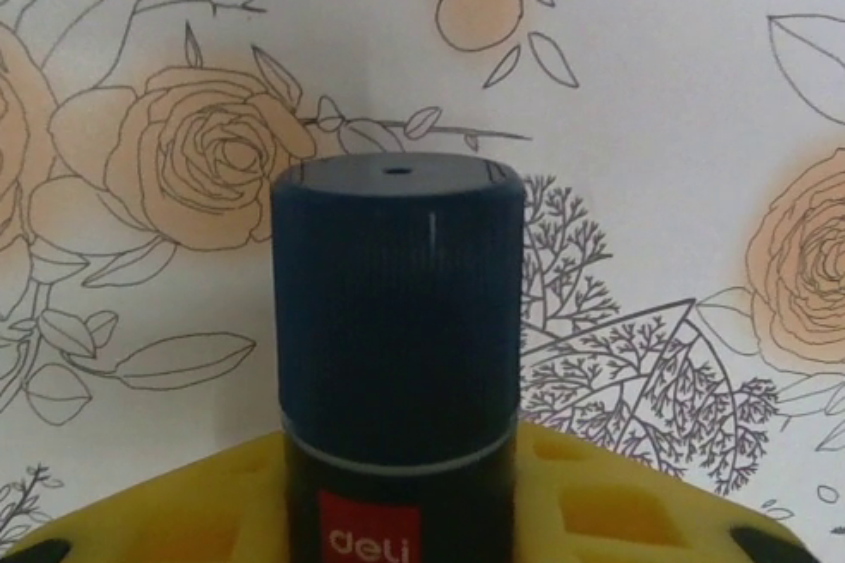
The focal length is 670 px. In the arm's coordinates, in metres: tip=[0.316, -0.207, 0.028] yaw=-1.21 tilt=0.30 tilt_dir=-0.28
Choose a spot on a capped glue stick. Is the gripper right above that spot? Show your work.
Capped glue stick: at (397, 352)
Spot straight below the gripper: (398, 460)
Gap right in the picture ≈ -0.006 m
Gap up in the picture ≈ 0.030 m
Picture right, in the arm's axes = (cos(yaw), sin(yaw)) = (cos(-1.21), sin(-1.21)) = (0.353, -0.936)
Picture up, in the arm's axes = (-sin(yaw), cos(yaw)) = (0.936, 0.353)
Move = gap right * picture right + gap up * picture up = -0.006 * (0.353, -0.936) + 0.030 * (0.936, 0.353) = (0.026, 0.016) m
Goal = tip + move = (0.316, -0.207) + (0.026, 0.016) = (0.342, -0.191) m
Distance to move = sqrt(0.026^2 + 0.016^2) = 0.031 m
Lined up (within 0.02 m)? 0.031 >= 0.02, so no
